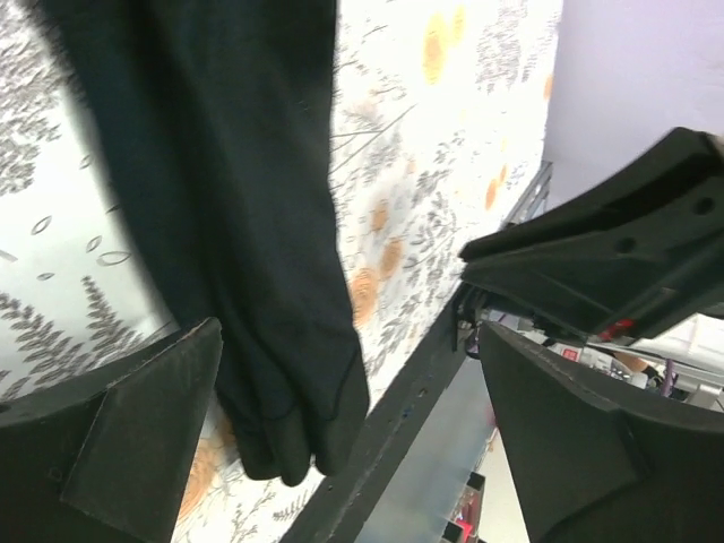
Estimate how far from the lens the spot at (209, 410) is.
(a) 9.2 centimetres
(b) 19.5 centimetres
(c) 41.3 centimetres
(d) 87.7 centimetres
b
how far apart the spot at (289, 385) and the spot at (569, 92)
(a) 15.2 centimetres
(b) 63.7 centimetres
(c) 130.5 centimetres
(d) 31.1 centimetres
b
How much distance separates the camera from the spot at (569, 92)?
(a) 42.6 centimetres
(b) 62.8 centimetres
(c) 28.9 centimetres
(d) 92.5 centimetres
b
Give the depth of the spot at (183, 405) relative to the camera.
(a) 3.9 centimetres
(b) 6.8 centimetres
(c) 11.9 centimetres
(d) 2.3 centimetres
c
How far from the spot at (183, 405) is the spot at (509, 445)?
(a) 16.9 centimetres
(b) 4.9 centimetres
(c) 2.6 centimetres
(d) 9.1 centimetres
d
